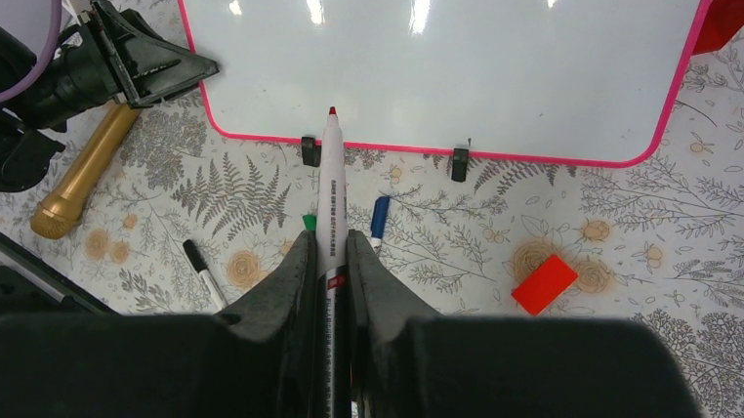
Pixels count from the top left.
Query: Moving a pointer rightward across the image, is the gold microphone reached after the red block located at <553, 276>?
Result: No.
Query: To widen the gap between the red block located at <553, 276> and the gold microphone, which way in the picture should the red block located at <553, 276> be slid, left or right?
Result: Right.
Query: Suppose you skip the red block located at <553, 276> except when it is farther from the camera than the gold microphone. Do you skip the red block located at <553, 276>?
Result: Yes.
Query: If the gold microphone were put where the red block located at <553, 276> is and the red block located at <553, 276> where the gold microphone is, would the red block located at <553, 276> be moving toward the camera?
Result: No.
